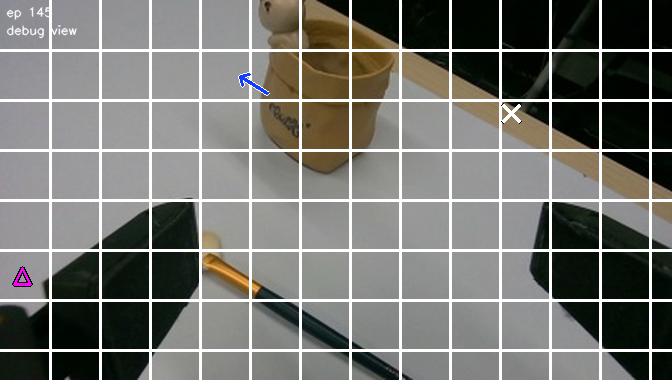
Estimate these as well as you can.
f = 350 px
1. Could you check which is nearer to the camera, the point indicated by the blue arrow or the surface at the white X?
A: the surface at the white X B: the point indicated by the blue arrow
B
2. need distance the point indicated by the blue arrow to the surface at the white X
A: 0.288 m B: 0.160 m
A
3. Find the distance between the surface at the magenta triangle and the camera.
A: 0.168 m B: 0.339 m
A
